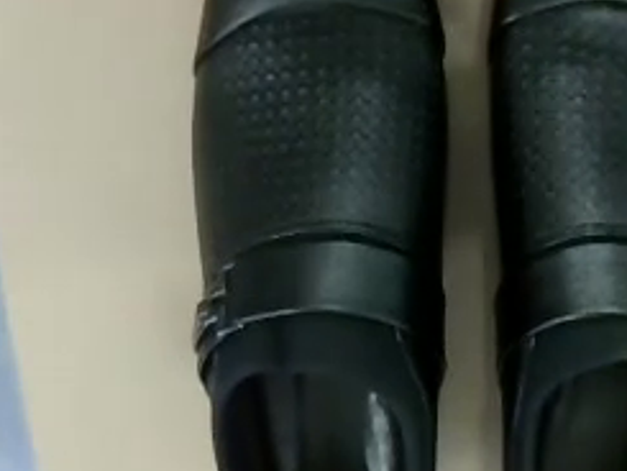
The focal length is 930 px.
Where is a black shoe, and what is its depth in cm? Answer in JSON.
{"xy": [321, 116], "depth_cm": 27.1}
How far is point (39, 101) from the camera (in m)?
0.35
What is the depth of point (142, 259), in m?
0.36
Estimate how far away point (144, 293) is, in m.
0.37
